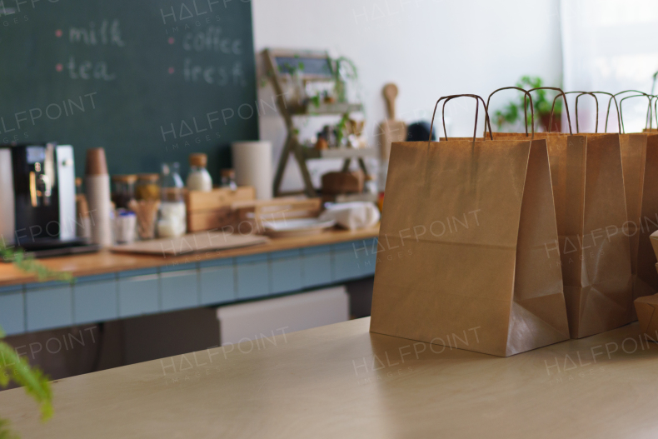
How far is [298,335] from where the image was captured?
1.26 meters

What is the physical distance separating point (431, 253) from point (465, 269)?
0.06 m

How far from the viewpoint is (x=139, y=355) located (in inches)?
117

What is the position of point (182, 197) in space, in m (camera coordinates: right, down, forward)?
(-0.54, -0.08, 2.99)

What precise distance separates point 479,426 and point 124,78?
8.28 ft

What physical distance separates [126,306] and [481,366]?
1.54 m

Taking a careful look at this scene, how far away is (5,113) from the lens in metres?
2.81

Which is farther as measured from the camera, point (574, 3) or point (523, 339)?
point (574, 3)

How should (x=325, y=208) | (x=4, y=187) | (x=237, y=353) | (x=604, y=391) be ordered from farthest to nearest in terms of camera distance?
1. (x=325, y=208)
2. (x=4, y=187)
3. (x=237, y=353)
4. (x=604, y=391)

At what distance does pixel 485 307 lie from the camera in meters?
1.09

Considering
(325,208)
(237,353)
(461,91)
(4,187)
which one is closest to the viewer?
(237,353)

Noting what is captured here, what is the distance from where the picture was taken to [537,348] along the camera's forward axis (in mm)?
1115

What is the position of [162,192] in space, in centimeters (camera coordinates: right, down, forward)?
(-61, -10, 300)

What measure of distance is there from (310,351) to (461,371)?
0.24m

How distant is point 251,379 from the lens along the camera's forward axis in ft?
3.40

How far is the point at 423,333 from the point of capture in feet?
3.81

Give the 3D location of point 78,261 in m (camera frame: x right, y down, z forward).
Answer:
(-0.75, 0.12, 2.44)

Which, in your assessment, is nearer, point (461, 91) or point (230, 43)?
point (230, 43)

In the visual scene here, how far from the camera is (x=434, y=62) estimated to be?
4.13 meters

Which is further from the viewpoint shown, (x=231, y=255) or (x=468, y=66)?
(x=468, y=66)

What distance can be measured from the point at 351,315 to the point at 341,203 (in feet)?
1.54

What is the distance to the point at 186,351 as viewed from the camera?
280cm

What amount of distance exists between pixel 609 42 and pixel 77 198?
3.20 m
